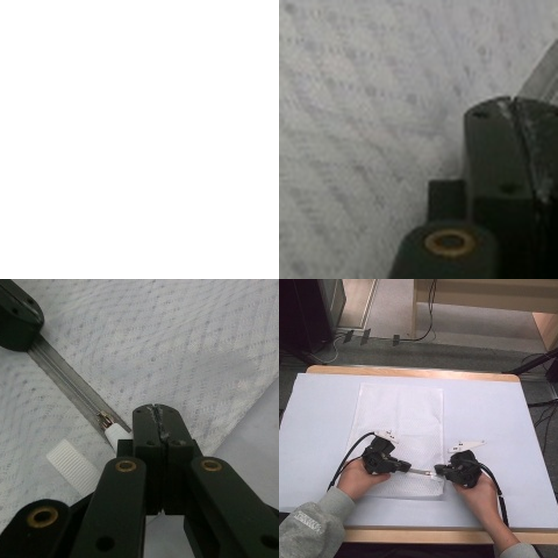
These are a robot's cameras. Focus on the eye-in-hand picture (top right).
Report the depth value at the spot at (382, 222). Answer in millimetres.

Approx. 117 millimetres.

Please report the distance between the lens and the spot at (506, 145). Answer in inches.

Approx. 3.6 inches.

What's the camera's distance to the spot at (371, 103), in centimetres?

Approx. 12.4 centimetres.

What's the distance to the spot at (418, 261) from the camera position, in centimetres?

Approx. 6.6 centimetres.

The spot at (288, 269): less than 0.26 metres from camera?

Yes.

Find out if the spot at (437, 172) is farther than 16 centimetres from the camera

No.

